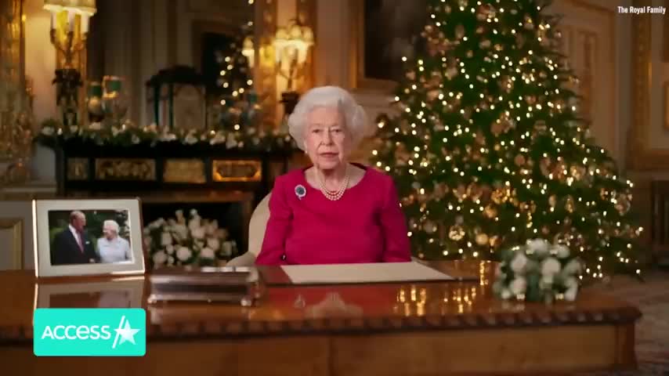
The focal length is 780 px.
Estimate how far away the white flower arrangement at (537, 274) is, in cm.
152.1
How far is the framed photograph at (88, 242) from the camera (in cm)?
181.1
